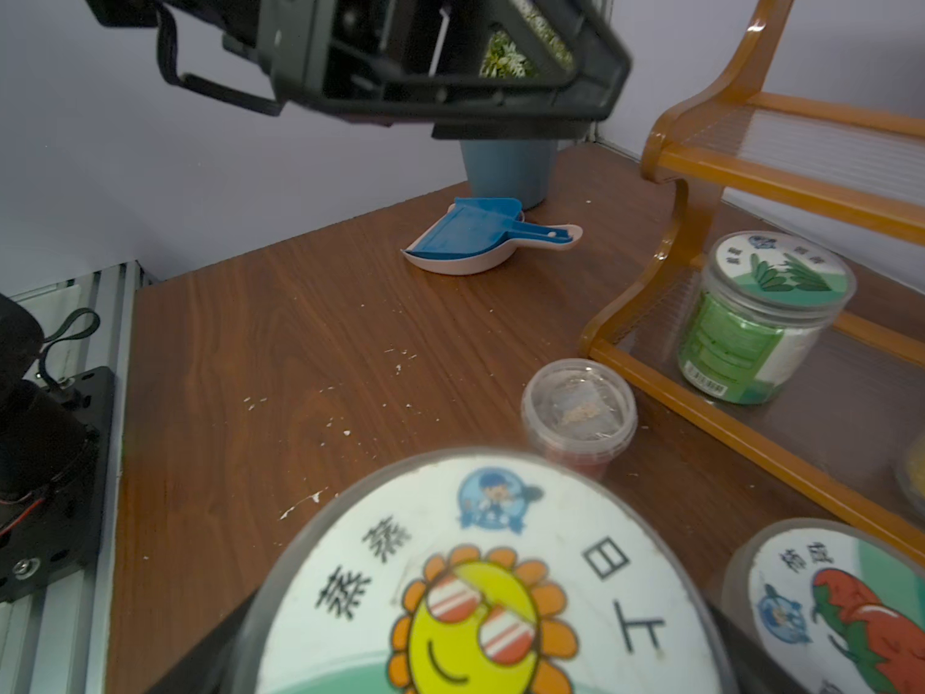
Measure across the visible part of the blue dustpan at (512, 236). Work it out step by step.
True size: about 19.8 cm
Opposite edges: (421, 236), (580, 236)
Size in the image = 580 - 421 = 159 px
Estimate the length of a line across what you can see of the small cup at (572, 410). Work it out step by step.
True size: about 7.2 cm
Opposite edges: (524, 390), (632, 436)
Size in the image = sqrt((632 - 524)^2 + (436 - 390)^2) = 117 px
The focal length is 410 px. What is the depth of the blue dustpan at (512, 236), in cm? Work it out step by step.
Distance from the camera = focal length * true size / size in the image = 410 * 19.8 / 159 = 51.1 cm
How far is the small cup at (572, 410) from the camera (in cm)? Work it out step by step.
Distance from the camera = focal length * true size / size in the image = 410 * 7.2 / 117 = 25.2 cm
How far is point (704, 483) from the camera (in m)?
0.296
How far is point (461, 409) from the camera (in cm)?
35.8
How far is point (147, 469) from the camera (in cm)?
34.0
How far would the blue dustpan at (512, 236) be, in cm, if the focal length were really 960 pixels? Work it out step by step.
Distance from the camera = focal length * true size / size in the image = 960 * 19.8 / 159 = 119.5 cm
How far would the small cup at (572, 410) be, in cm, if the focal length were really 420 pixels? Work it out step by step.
Distance from the camera = focal length * true size / size in the image = 420 * 7.2 / 117 = 25.8 cm
